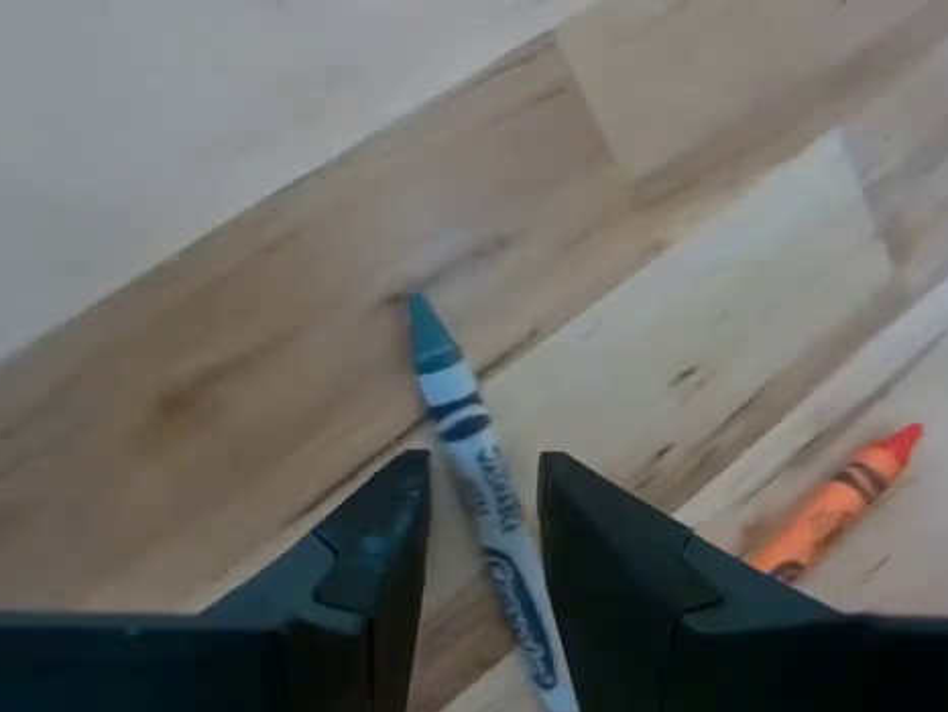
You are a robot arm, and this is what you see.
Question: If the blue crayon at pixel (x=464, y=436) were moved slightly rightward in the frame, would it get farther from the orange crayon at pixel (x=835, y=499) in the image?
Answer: no

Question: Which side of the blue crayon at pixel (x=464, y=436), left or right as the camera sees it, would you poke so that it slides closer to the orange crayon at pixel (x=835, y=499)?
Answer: left

